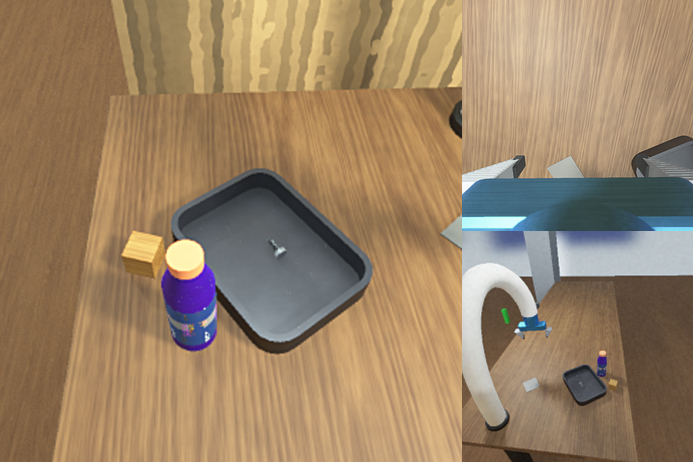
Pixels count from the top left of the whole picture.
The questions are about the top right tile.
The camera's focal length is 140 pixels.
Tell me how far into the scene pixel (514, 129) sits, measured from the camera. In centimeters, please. The camera is 32.5 centimeters from pixel (514, 129).
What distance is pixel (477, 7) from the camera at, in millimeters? I'd estimate 276 millimeters.
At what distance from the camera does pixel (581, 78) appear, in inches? 11.8 inches, roughly.
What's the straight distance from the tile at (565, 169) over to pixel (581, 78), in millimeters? Looks like 215 millimeters.
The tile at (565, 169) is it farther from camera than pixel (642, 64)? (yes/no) yes
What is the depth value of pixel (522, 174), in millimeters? Around 347 millimeters.
